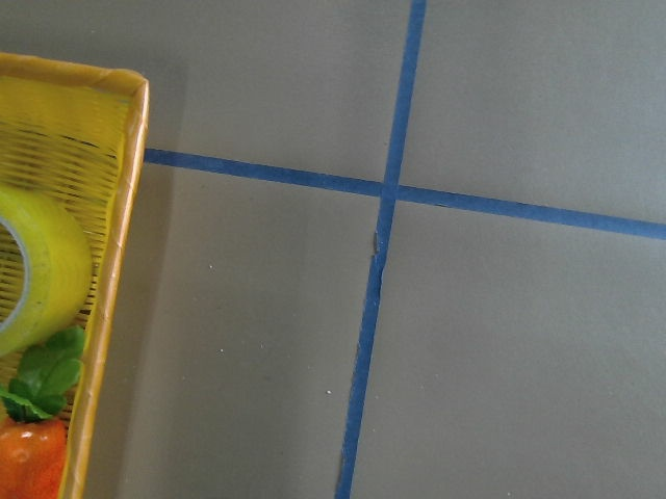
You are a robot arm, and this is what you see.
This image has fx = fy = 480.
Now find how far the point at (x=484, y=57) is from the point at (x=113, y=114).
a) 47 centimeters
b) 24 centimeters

b

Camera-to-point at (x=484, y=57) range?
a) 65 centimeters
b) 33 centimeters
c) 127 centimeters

b

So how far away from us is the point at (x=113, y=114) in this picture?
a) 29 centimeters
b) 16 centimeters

a

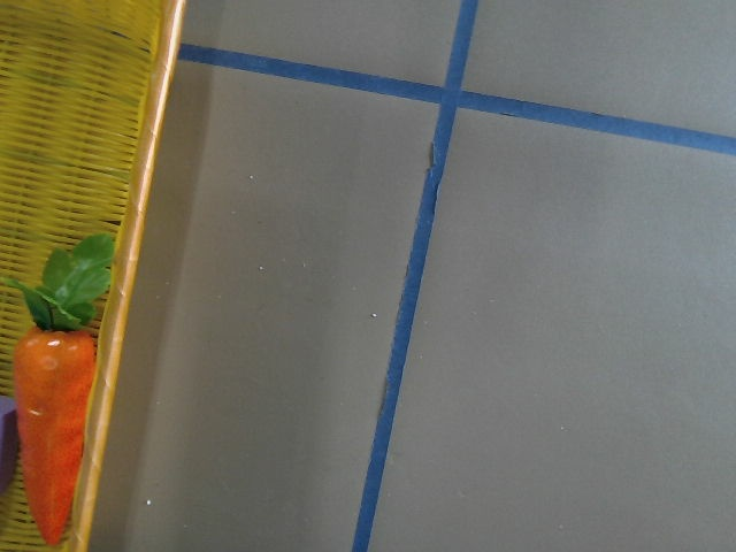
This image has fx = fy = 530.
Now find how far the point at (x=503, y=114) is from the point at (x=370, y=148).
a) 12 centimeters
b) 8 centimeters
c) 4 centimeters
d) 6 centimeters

b

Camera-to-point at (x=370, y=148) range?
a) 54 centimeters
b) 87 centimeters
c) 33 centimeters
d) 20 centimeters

c

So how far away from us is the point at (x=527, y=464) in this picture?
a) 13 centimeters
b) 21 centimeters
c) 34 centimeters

c

